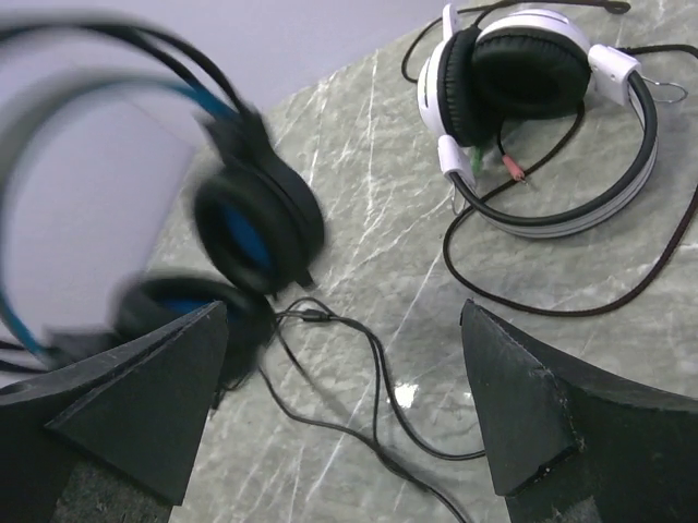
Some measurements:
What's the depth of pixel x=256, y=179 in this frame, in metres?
Close to 0.248 metres.

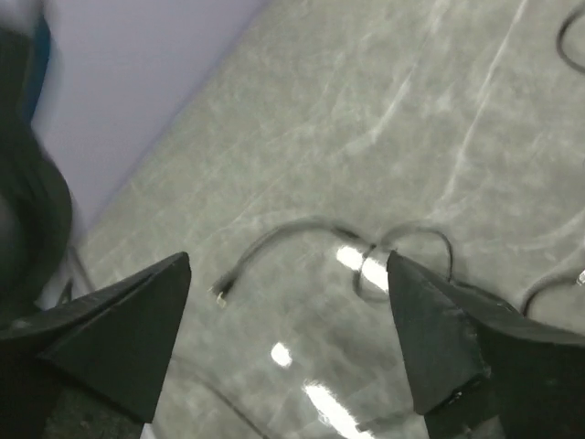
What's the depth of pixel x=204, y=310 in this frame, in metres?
Close to 0.475 metres.

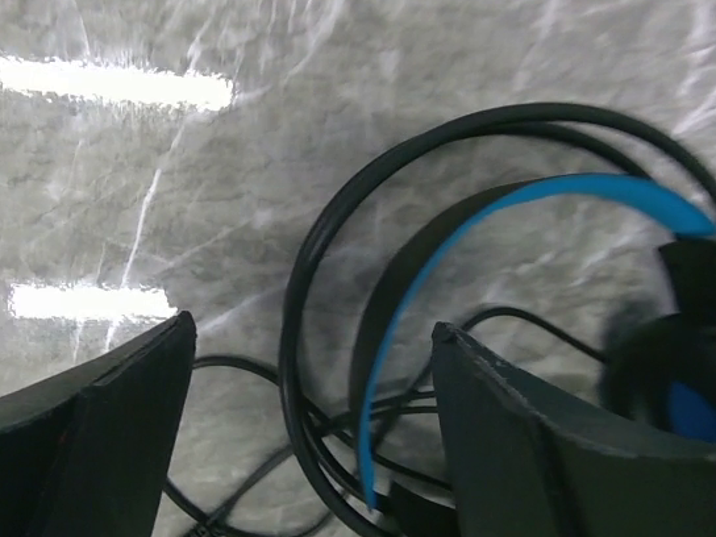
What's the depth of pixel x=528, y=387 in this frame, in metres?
Close to 0.097 metres.

